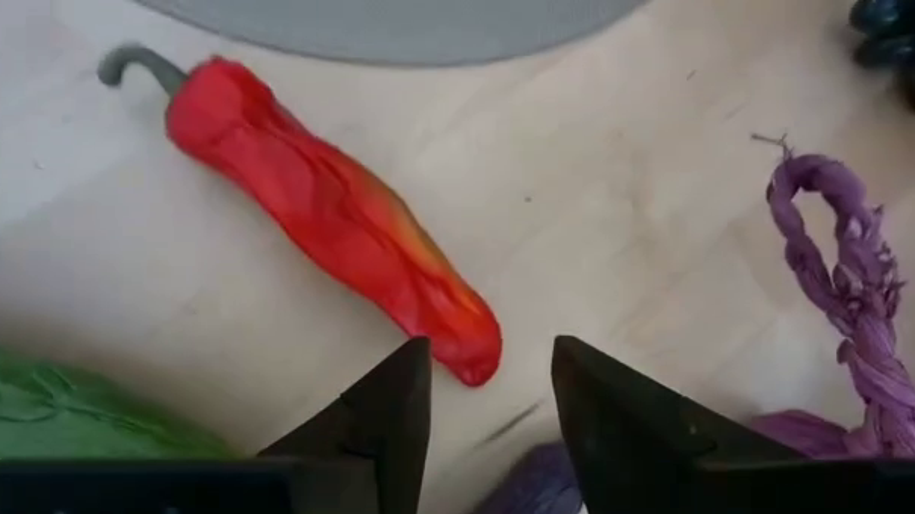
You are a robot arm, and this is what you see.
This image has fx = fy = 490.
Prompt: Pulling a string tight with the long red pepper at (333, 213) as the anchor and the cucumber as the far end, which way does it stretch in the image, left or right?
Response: left

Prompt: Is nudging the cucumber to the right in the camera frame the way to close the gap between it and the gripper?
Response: yes

